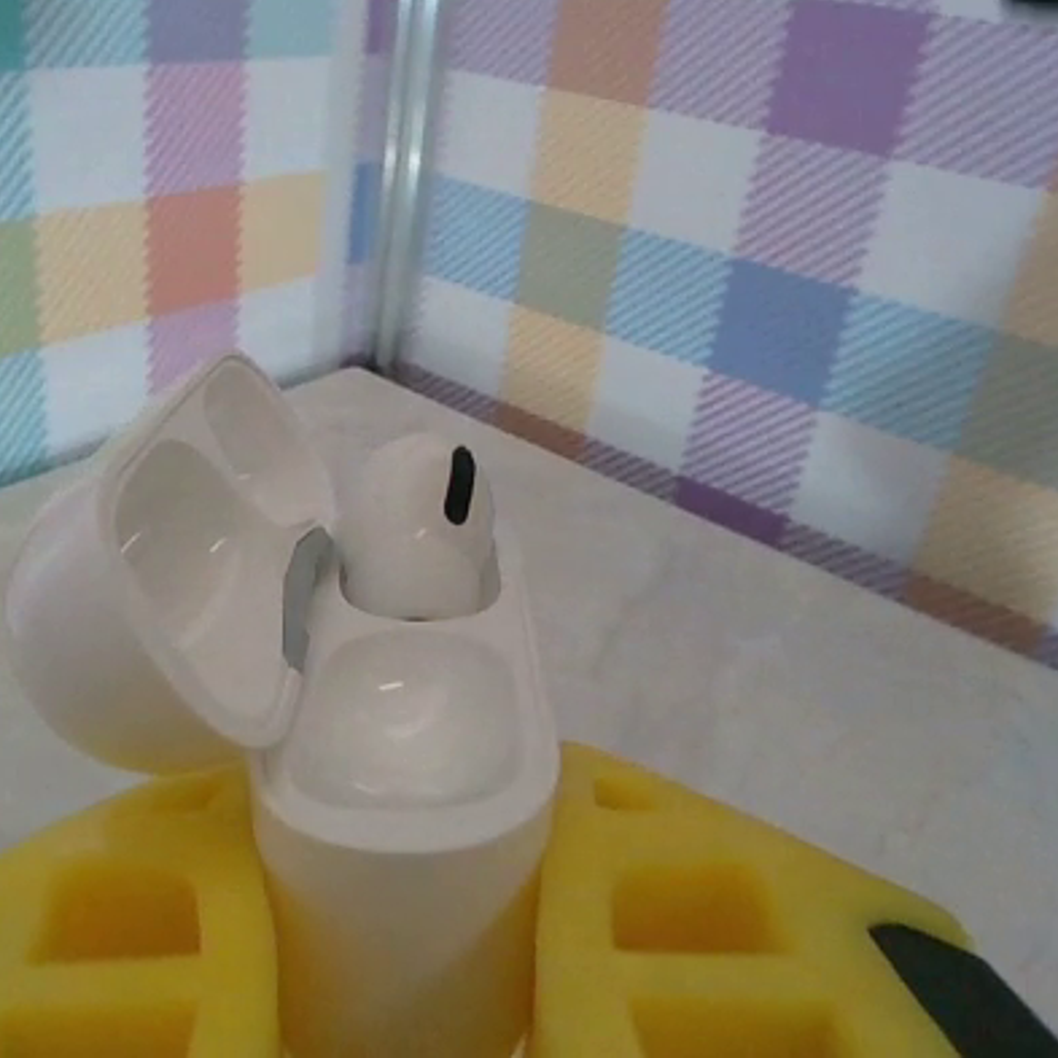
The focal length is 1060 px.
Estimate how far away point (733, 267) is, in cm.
75.6
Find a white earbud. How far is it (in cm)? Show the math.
Location: (421, 518)
Edges: (340, 527), (494, 527)
Size in pixels = 494 - 340 = 154 px
Actual size ≈ 1.4 cm
Distance = focal length * actual size / size in pixels = 1060 * 1.4 / 154 = 9.6 cm
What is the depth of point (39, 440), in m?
0.71
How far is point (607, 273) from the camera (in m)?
0.82
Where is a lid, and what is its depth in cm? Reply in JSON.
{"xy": [216, 588], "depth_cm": 7.8}
